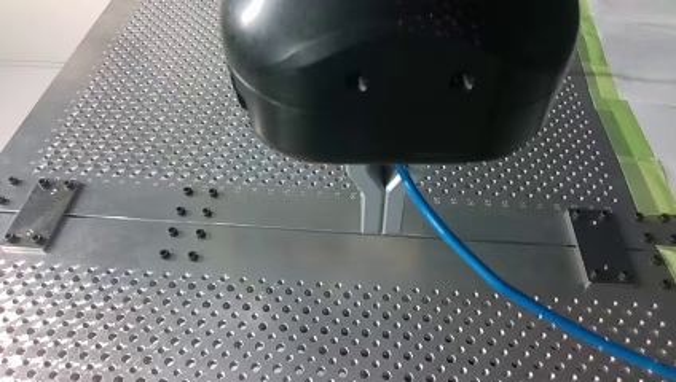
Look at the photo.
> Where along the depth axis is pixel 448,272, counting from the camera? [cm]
51 centimeters
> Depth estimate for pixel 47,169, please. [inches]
24 inches
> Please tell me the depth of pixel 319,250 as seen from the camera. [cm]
53 centimeters
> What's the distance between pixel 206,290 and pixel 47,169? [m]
0.28 meters
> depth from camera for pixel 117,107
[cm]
68 centimeters
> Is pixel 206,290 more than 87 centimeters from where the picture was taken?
no
